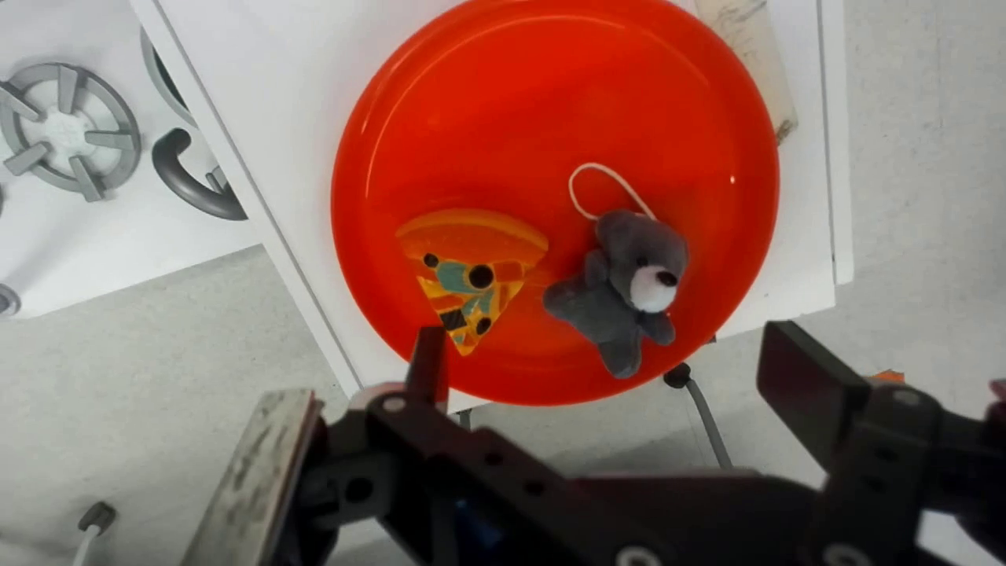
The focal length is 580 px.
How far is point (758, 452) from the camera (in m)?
1.38
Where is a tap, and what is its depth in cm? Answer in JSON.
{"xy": [189, 190], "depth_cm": 46.9}
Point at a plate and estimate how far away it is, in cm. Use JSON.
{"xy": [541, 110], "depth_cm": 23.6}
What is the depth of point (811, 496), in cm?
8.8
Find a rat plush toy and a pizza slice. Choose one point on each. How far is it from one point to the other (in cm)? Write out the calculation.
Rat plush toy: at (611, 303), depth ≈ 24.1 cm
Pizza slice: at (471, 260), depth ≈ 24.4 cm
Offset across the image ≈ 6.2 cm
Depth offset = 24.4 - 24.1 = 0.3 cm
Straight-line distance = sqrt(offset across the image^2 + depth offset^2) = sqrt(6.2^2 + 0.3^2) = 6.2 cm
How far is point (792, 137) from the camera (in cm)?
24.3
